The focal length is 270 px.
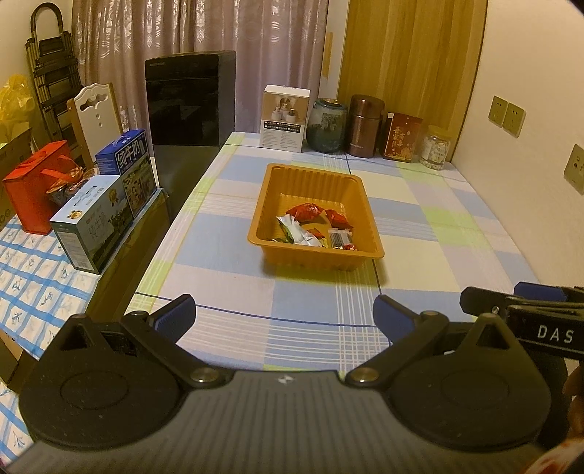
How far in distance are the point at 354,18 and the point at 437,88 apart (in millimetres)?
382

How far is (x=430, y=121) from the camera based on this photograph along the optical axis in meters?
0.851

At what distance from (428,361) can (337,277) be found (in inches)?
15.69

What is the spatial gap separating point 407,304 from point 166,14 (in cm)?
196.5

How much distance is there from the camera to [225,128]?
1.062 m

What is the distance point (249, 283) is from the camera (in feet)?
1.398

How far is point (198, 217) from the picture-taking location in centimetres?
54.2

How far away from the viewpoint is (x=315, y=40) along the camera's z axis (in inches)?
53.30

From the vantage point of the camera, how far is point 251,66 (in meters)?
1.510

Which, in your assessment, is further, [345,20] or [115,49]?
[115,49]

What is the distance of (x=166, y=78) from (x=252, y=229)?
828 mm

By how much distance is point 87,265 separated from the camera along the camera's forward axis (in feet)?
2.255

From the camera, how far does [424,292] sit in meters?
0.432

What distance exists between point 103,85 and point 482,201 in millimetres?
1853

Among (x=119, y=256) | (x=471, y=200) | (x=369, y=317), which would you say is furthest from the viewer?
(x=119, y=256)

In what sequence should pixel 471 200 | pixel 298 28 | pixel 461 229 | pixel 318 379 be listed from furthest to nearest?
pixel 298 28 > pixel 471 200 > pixel 461 229 > pixel 318 379

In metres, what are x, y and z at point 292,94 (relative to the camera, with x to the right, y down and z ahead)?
(0.024, -0.392, 0.721)

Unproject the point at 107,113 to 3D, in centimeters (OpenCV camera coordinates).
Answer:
(-99.1, -65.7, 119.4)

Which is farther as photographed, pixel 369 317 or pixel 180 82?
pixel 180 82

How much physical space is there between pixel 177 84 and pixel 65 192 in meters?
0.606

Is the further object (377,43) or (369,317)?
(377,43)

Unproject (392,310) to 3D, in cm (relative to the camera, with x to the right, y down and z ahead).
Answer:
(5.0, 3.7, 11.5)

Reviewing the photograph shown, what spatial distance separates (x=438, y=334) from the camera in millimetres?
76
